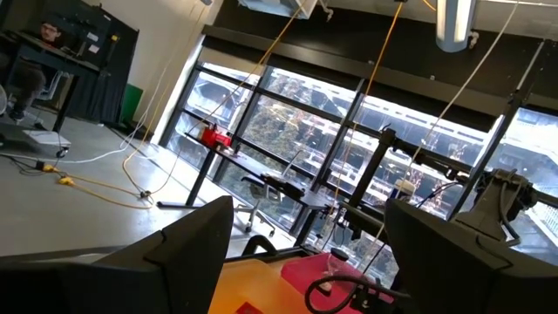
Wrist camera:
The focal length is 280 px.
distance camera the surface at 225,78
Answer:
about 458 cm
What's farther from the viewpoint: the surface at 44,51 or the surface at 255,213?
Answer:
the surface at 255,213
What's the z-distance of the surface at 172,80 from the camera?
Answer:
about 490 cm
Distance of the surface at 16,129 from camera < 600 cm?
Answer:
yes
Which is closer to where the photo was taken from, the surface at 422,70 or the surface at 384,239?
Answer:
the surface at 384,239
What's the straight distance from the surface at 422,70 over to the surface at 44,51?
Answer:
about 376 cm
